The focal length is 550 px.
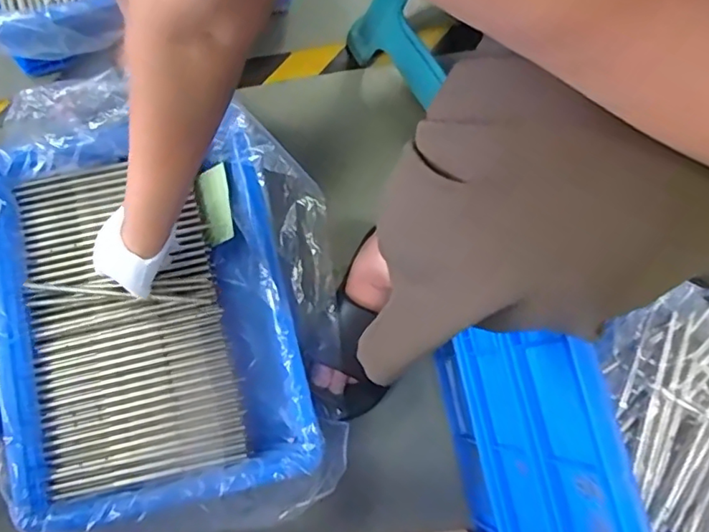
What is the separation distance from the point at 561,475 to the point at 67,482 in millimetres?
470

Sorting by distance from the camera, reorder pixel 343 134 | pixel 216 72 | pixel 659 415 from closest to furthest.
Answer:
pixel 216 72, pixel 659 415, pixel 343 134

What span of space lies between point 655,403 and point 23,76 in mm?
803

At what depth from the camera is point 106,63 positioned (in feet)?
2.01

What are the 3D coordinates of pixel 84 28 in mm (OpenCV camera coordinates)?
(-321, -283, 604)

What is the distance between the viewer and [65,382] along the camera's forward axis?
57.2cm

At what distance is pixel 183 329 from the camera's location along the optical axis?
604mm

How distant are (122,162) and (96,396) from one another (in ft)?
0.91

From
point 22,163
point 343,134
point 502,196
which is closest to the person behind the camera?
point 502,196

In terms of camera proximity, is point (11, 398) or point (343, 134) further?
point (343, 134)

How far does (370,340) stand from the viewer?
15.75 inches

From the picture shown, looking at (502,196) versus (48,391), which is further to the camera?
(48,391)

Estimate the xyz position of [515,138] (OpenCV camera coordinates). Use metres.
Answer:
(0.073, -0.061, 0.281)

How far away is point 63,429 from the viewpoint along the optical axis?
560mm

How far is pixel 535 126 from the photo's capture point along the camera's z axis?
27.8 cm

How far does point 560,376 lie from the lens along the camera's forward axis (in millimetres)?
470

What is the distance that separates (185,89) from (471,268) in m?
0.24

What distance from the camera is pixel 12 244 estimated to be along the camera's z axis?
587mm

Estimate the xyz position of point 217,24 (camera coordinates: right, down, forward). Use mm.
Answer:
(-89, -156, 344)

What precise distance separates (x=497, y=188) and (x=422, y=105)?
0.53 metres

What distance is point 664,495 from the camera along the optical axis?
0.48 meters

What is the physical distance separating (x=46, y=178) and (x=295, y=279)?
0.32 metres

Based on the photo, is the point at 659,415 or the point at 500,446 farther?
the point at 500,446
